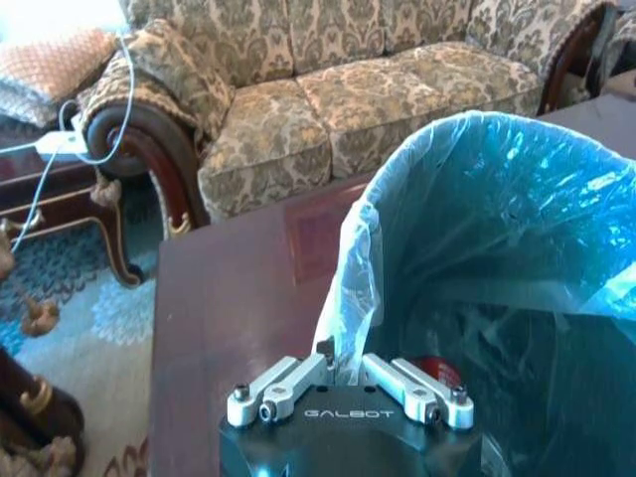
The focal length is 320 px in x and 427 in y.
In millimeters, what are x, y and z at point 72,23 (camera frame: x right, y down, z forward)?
(-1136, -733, 1453)

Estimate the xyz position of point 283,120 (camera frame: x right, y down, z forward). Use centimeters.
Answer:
(-15.8, -36.2, 131.1)

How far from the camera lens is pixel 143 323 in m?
1.322

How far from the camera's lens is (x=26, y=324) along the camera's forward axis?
0.936m

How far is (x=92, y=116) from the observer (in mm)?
1048

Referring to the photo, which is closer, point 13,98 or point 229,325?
point 229,325

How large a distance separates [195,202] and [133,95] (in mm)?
337

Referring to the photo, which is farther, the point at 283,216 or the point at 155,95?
the point at 155,95

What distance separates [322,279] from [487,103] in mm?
1135

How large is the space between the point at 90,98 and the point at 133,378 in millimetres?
753

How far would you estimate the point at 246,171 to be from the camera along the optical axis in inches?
47.84

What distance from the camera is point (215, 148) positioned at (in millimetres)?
1232

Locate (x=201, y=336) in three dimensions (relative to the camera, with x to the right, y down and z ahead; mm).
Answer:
(-240, 143, 636)

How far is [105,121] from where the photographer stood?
1053 mm

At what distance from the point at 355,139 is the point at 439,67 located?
62.0 centimetres

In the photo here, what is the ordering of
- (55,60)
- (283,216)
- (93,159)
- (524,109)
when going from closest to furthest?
1. (283,216)
2. (93,159)
3. (55,60)
4. (524,109)

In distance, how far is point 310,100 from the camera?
57.44 inches

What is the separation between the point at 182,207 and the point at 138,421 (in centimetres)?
58.7

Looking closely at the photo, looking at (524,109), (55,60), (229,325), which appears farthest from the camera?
(524,109)

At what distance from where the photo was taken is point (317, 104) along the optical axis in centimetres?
141.9

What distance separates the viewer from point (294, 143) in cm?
124.8

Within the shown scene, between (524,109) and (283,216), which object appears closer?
(283,216)

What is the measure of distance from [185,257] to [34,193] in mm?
803
